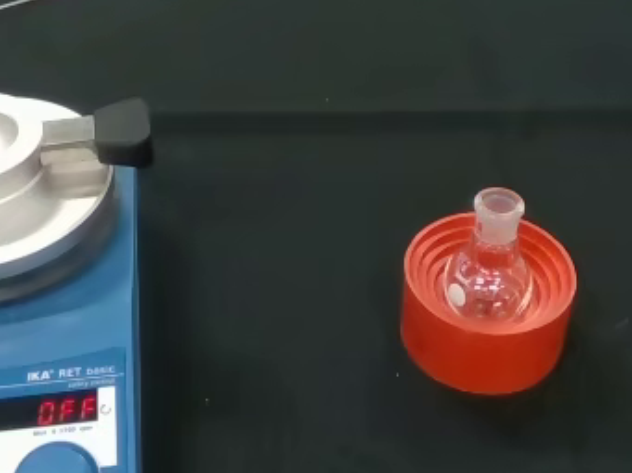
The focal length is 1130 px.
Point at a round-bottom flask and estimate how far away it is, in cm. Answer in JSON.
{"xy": [490, 273], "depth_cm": 61.3}
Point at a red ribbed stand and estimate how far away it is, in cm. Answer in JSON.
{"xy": [486, 362], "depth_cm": 60.5}
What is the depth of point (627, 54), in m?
0.87
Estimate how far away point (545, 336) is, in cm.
60.3
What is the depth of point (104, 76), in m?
0.84
